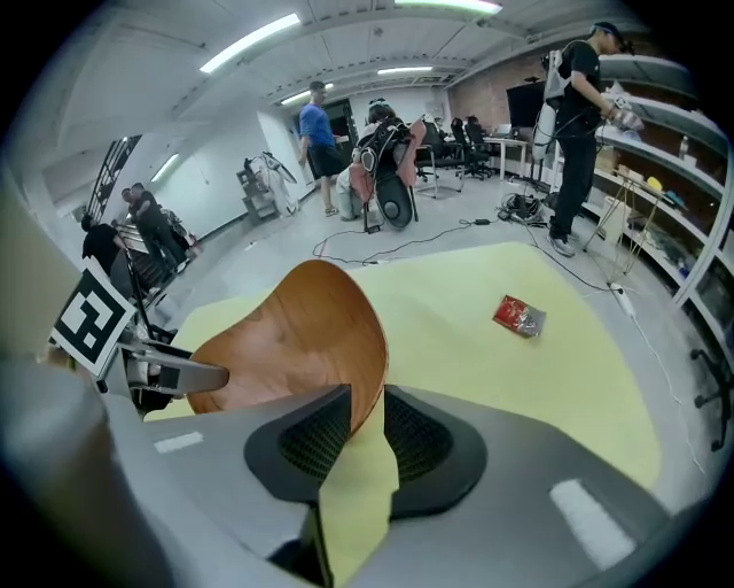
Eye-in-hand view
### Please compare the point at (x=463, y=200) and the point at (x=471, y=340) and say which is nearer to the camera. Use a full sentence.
Of the point at (x=463, y=200) and the point at (x=471, y=340), the one in front from the camera's view is the point at (x=471, y=340).

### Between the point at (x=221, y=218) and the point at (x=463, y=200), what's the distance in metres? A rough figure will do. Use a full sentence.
Going straight from the point at (x=221, y=218) to the point at (x=463, y=200) covers 5.3m.

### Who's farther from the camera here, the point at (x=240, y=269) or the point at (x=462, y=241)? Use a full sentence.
Of the point at (x=240, y=269) and the point at (x=462, y=241), the one sitting further away is the point at (x=240, y=269).

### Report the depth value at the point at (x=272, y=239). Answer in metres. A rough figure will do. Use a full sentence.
The estimated depth of the point at (x=272, y=239) from the camera is 2.2m.

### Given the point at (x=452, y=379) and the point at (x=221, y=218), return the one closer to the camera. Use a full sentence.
In the depth comparison of the point at (x=452, y=379) and the point at (x=221, y=218), the closer one is the point at (x=452, y=379).

